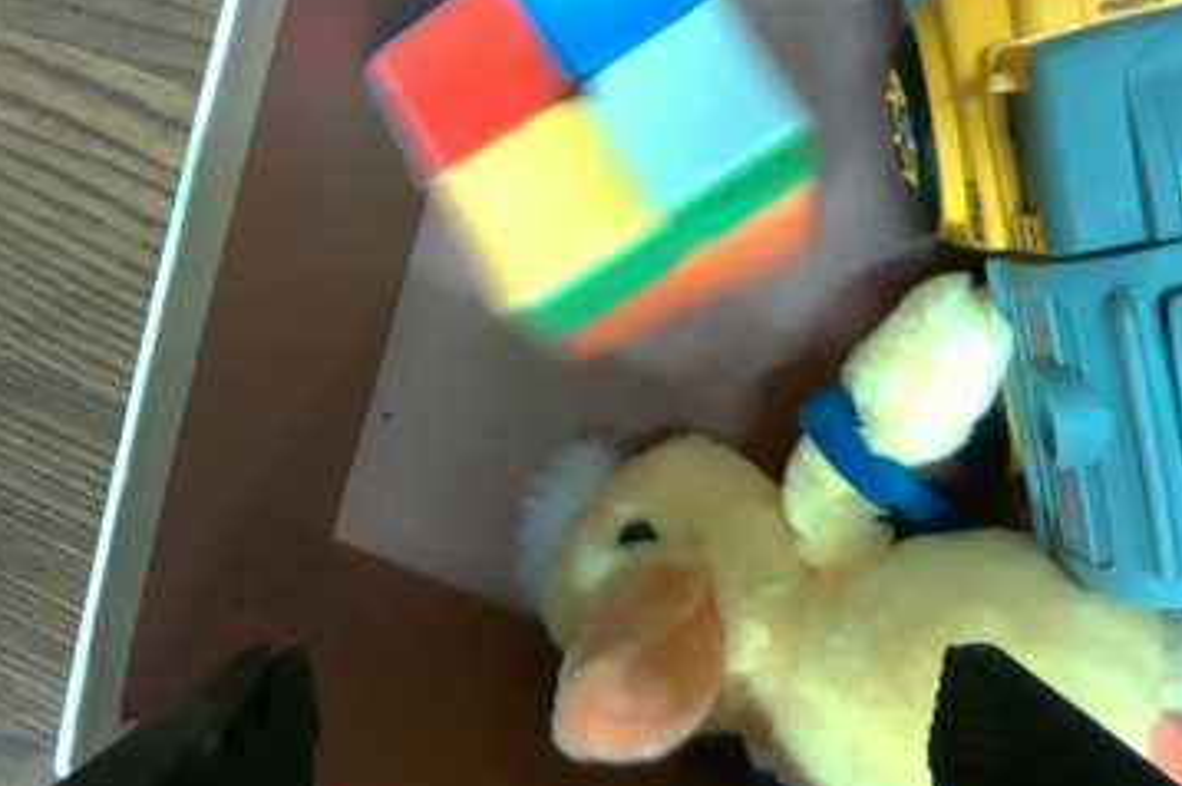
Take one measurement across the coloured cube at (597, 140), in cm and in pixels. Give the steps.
Physical size ≈ 5.2 cm
Edge pixels: (460, 236), (753, 33)
Size in the image = √((753 - 460)² + (236 - 33)²) = 356 px
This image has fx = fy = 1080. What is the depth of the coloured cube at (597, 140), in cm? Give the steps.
Depth = focal length · physical size / size in the image = 1080 · 5.2 / 356 = 15.8 cm
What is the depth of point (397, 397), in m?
0.230
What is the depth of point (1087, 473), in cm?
14.7
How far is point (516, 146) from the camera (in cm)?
15.8
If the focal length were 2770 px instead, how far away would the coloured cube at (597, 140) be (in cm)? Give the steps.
Depth = focal length · physical size / size in the image = 2770 · 5.2 / 356 = 40.5 cm
